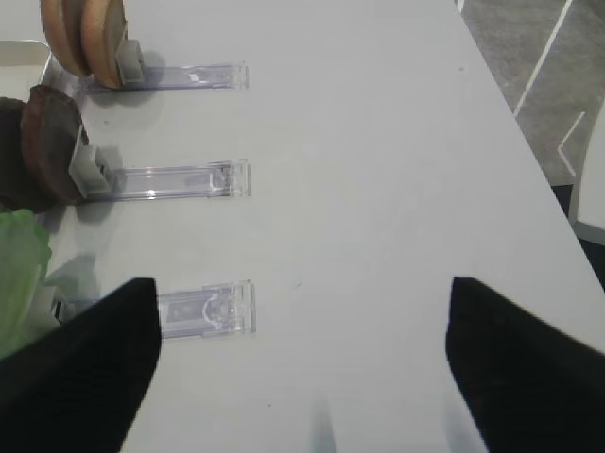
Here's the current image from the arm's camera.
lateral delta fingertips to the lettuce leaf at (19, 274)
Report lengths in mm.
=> left: 172 mm
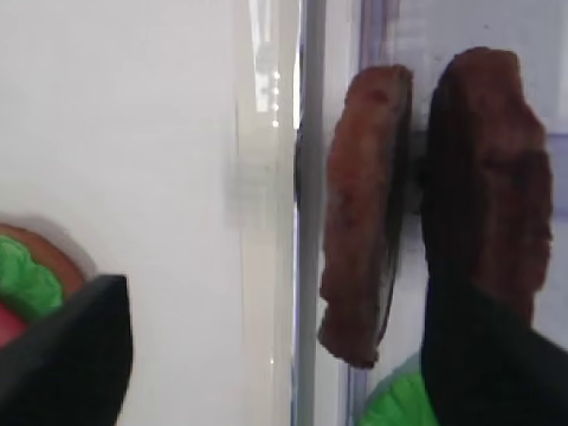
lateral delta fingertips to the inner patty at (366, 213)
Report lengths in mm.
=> right: 22 mm
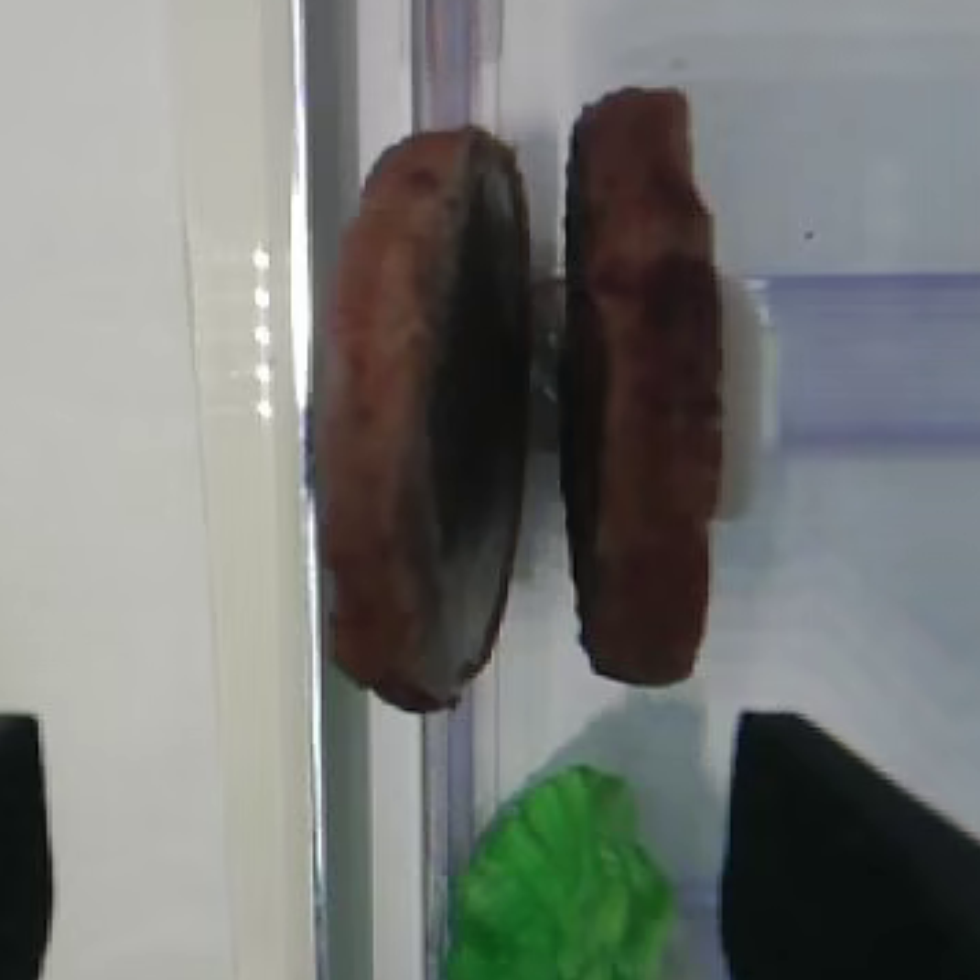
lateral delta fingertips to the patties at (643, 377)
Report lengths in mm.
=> right: 33 mm
